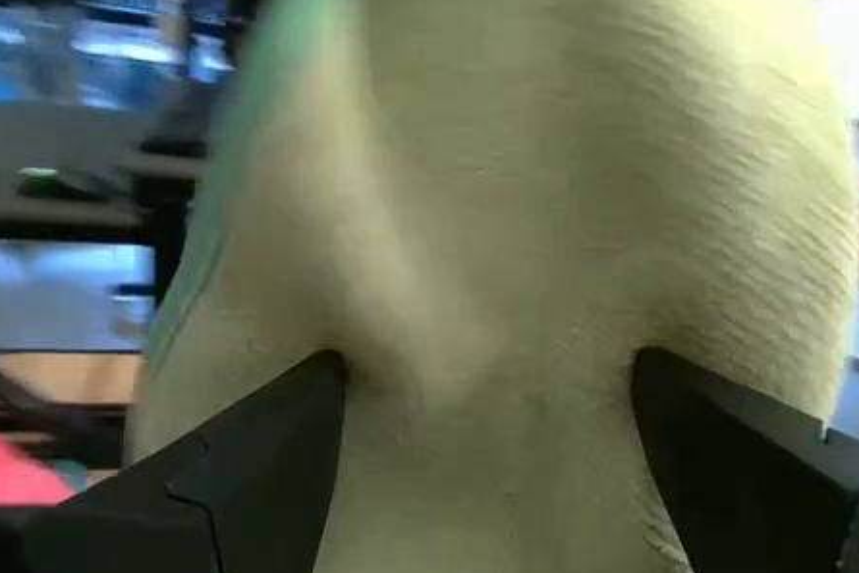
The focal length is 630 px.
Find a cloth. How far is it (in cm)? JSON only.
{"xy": [531, 184], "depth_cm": 10.4}
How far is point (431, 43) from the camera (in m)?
0.102
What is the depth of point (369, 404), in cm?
11.0
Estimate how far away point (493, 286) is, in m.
0.107
